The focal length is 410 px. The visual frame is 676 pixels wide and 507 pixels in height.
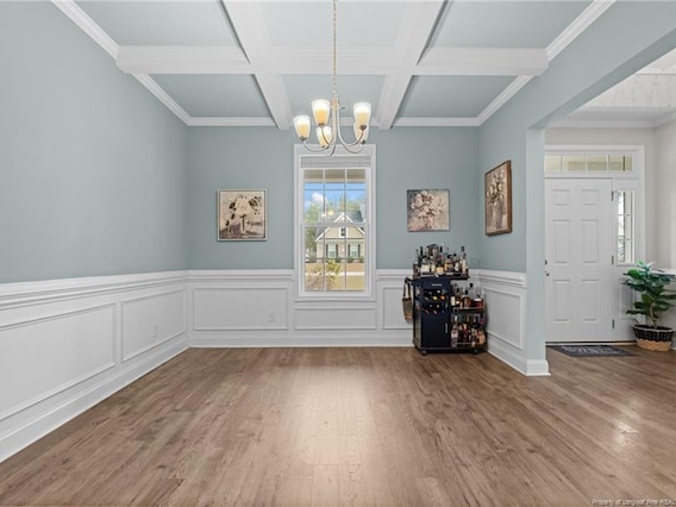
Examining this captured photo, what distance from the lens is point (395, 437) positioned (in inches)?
99.4

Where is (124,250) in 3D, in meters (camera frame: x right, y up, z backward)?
(-1.88, 0.03, -3.66)

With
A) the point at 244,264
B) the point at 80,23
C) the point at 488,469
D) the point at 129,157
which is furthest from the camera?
the point at 244,264

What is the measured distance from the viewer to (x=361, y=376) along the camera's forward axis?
3861 mm

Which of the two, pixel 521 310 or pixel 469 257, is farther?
pixel 469 257

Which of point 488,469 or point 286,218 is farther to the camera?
point 286,218

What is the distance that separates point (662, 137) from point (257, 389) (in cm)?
577

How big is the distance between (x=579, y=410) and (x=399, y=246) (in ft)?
9.13

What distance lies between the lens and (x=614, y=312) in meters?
5.27

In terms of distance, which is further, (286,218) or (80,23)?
(286,218)

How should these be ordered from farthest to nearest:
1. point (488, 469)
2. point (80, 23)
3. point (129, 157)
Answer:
point (129, 157) → point (80, 23) → point (488, 469)

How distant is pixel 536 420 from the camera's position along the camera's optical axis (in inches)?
110

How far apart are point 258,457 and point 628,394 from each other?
2972mm

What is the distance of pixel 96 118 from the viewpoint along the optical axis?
3232 mm

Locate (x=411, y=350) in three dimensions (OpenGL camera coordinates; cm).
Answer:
(88, -117, -497)

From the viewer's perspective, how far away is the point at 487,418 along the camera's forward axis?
2821 mm

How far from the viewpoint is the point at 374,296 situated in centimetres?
525

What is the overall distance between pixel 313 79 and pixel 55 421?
347 cm

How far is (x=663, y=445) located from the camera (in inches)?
94.7

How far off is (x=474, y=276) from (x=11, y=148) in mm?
4671

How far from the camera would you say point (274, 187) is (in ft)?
17.2

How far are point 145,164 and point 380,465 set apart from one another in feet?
11.4

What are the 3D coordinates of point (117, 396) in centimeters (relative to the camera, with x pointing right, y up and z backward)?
(-176, -114, -331)
